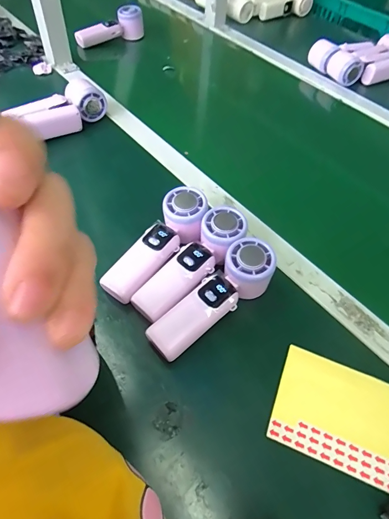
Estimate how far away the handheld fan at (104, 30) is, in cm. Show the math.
Opposite edges: (74, 33), (143, 22)
True span ~ 16.7 cm
Span in the image = sqrt((143 - 74)**2 + (33 - 22)**2) = 70 px
Focal length ~ 340 px
Depth = focal length * true span / span in the image = 340 * 16.7 / 70 = 81.1 cm
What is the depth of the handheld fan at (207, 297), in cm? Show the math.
Opposite edges: (269, 246), (161, 355)
True span ~ 17.5 cm
Span in the image = sqrt((269 - 161)**2 + (355 - 246)**2) = 153 px
Depth = focal length * true span / span in the image = 340 * 17.5 / 153 = 38.9 cm
